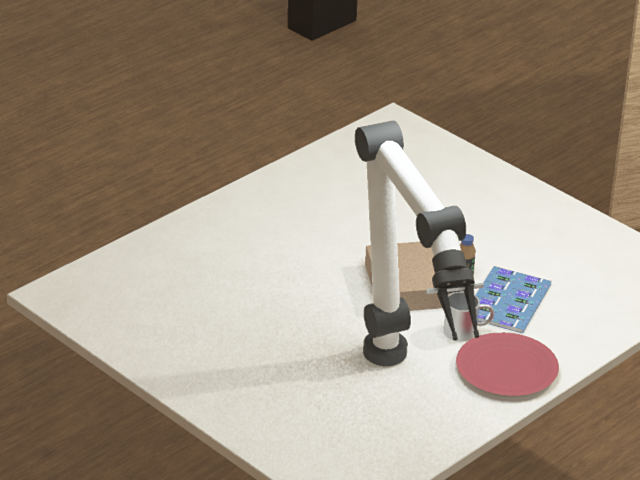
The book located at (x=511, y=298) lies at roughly 4.89 m from the camera.
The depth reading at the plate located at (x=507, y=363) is 4.70 m.
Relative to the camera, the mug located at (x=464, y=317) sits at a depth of 4.73 m.
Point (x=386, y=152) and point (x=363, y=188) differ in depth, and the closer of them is point (x=386, y=152).
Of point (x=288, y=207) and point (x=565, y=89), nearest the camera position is point (x=288, y=207).
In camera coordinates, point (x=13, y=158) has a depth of 6.48 m.
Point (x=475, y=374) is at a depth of 4.66 m.
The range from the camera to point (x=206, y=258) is 5.01 m.
